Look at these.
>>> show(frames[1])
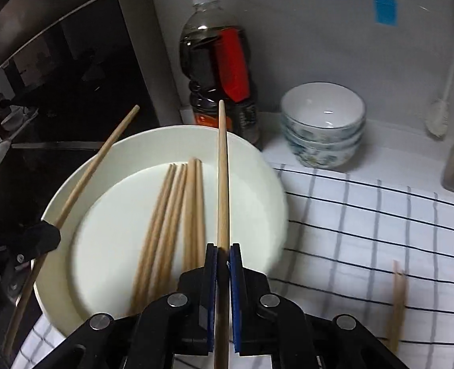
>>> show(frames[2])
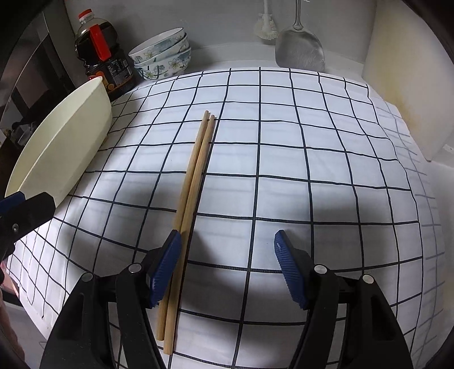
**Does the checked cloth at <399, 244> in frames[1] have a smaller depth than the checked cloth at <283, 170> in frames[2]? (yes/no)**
no

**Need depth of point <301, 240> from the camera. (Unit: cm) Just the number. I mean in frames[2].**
11.9

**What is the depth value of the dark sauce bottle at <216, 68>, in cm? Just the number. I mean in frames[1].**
28.6

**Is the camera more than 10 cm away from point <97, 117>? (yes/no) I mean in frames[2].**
yes

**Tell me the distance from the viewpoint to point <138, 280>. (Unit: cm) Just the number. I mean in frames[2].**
6.7

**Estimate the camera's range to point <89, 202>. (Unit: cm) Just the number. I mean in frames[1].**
31.8

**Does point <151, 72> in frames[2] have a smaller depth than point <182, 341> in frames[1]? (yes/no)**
no

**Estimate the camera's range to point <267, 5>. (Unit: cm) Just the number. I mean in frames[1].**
28.2

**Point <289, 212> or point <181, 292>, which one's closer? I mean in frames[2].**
point <181, 292>

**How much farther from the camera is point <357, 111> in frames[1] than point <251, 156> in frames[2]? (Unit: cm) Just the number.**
11.1

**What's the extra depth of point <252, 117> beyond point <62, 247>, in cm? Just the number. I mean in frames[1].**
7.5

